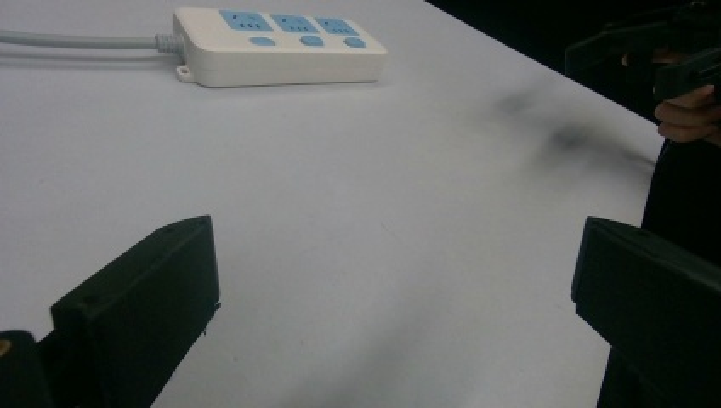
1. Work out how far the spot at pixel (437, 63) is from the camera's viewpoint. Report lengths in cm.
42.2 cm
2. Work out how far the spot at pixel (670, 293) is from the camera's viewpoint. Report lengths in cm.
6.4 cm
3. Work out how far the spot at pixel (264, 164) is from the camera's viewpoint. Report lengths in cm.
22.4 cm
4. Work out how far the spot at pixel (626, 113) is from the camera's viewpoint. Report lengths in cm.
50.0 cm
5. Work out how far the spot at pixel (602, 294) is from the camera's viewpoint. Report lengths in cm.
7.7 cm
6. Work out how far the spot at pixel (339, 33) is from the camera's viewpoint. Report lengths in cm.
32.4 cm
